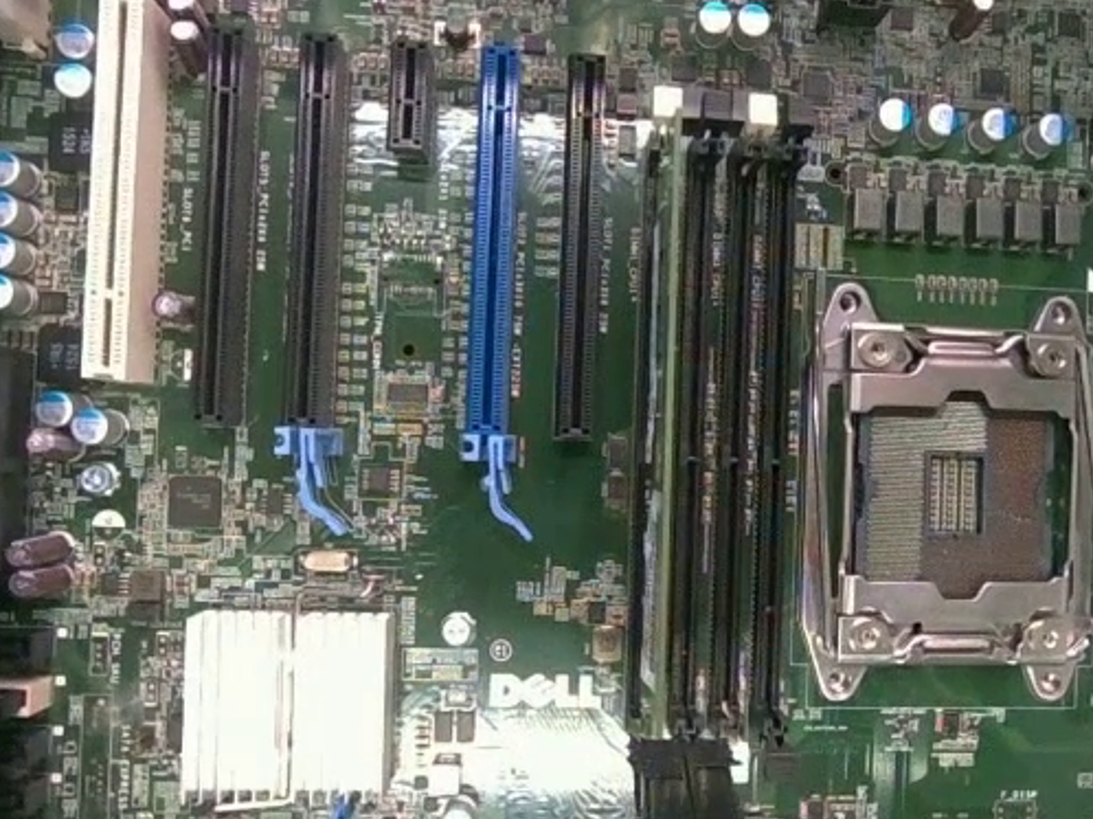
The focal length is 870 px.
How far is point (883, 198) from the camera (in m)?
0.219
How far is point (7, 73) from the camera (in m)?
0.200
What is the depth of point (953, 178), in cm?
22.2
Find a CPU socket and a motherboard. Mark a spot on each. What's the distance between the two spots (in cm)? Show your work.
CPU socket: at (958, 525), depth ≈ 21.9 cm
Motherboard: at (587, 332), depth ≈ 21.1 cm
Offset across the image ≈ 10.5 cm
Depth offset = 21.9 - 21.1 = 0.8 cm
Straight-line distance = √(offset across the image² + depth offset²) = √(10.5² + 0.8²) = 10.5 cm
